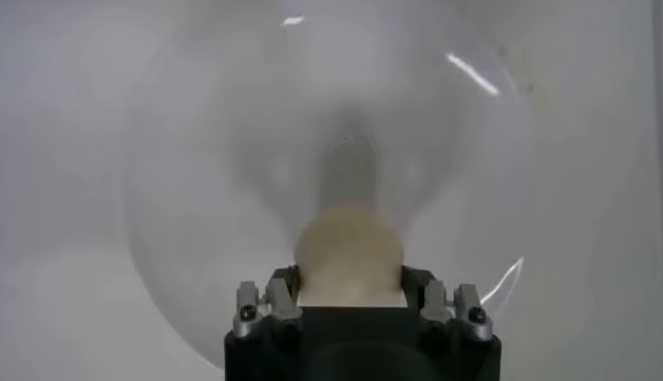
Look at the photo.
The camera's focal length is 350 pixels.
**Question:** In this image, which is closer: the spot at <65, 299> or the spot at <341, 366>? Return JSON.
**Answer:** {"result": "spot at <341, 366>"}

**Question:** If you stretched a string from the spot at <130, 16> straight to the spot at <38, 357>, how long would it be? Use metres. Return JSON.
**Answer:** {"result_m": 0.261}

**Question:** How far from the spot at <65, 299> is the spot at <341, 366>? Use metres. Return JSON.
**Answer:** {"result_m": 0.239}

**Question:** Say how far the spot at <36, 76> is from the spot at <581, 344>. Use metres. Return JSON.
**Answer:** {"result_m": 0.481}

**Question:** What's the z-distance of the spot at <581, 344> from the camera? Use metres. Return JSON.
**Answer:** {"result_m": 0.287}

